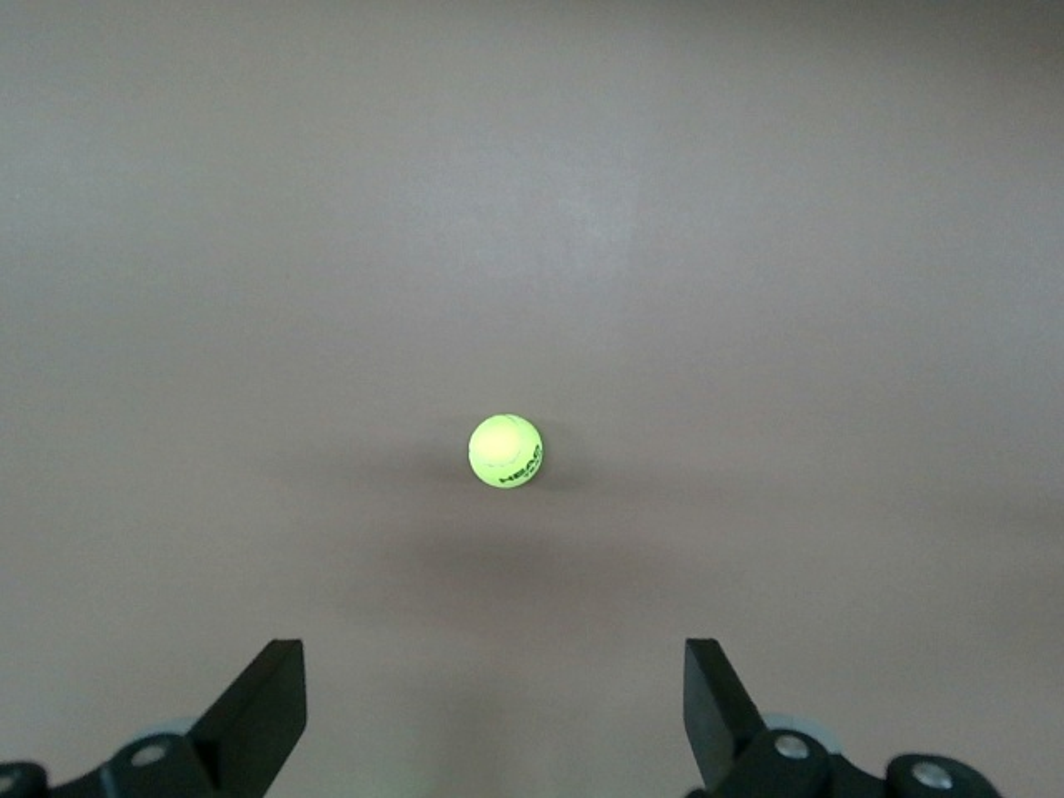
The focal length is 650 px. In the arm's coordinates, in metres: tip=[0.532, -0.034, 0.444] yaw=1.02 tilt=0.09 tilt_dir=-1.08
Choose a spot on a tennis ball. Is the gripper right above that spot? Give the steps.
Tennis ball: pixel (507, 451)
Spot straight below the gripper: (547, 394)
Gap right in the picture ≈ -0.033 m
Gap up in the picture ≈ -0.042 m
Picture right, in the arm's axes = (cos(yaw), sin(yaw)) = (cos(1.02), sin(1.02)) = (0.523, 0.852)
Picture up, in the arm's axes = (-sin(yaw), cos(yaw)) = (-0.852, 0.523)
Move = gap right * picture right + gap up * picture up = -0.033 * (0.523, 0.852) + (-0.042) * (-0.852, 0.523) = (0.019, -0.050) m
Target = tip + move = (0.532, -0.034) + (0.019, -0.050) = (0.551, -0.084) m
Distance to move = sqrt(0.019^2 + (-0.050)^2) = 0.053 m
Lined up (within 0.02 m)? 0.053 >= 0.02, so no
